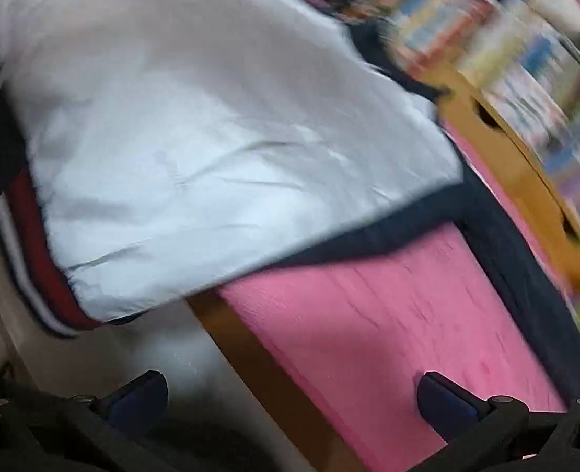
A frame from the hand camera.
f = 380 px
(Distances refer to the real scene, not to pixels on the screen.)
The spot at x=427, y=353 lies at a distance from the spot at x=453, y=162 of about 10.9 inches.
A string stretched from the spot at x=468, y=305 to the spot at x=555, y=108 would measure 19.3 inches.
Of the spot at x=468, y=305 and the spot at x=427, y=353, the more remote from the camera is the spot at x=468, y=305.
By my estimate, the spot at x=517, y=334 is 11.4 inches from the camera.
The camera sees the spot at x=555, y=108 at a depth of 20.5 inches.
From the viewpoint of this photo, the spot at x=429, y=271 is 9.7 inches away.
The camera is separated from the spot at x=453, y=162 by 15.8 inches.
